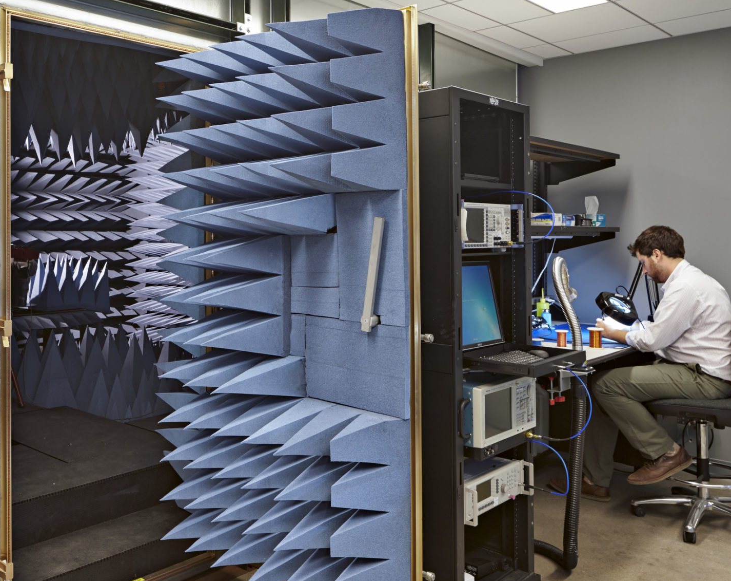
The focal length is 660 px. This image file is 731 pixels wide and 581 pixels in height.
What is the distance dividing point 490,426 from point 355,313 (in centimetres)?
68

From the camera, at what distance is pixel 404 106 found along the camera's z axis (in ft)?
7.55

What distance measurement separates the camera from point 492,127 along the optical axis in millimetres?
2892

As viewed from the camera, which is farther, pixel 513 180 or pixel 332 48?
pixel 513 180

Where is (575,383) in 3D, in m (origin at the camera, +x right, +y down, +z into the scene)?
(0.93, 0.41, 2.98)

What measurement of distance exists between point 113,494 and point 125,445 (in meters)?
0.22

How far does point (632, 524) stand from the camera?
12.1ft

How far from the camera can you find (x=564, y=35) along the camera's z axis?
181 inches

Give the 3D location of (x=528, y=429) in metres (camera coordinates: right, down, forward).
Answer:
(0.68, 0.59, 2.80)

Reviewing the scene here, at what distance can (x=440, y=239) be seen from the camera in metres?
2.44

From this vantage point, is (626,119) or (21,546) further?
(626,119)

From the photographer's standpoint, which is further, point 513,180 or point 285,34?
point 513,180

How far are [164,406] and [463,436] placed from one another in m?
1.48

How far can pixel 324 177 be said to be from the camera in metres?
2.36

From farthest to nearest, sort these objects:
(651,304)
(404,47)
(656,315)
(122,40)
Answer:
(651,304)
(656,315)
(122,40)
(404,47)

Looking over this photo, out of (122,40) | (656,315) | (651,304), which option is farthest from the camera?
(651,304)

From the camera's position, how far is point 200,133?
2.72m

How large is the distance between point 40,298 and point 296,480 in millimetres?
1285

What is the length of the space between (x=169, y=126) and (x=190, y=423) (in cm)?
137

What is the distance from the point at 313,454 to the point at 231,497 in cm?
53

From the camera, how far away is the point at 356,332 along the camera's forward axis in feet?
8.09

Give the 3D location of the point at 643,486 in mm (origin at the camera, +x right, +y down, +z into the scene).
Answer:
(1769, 1253, 4274)

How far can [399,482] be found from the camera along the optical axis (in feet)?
7.68
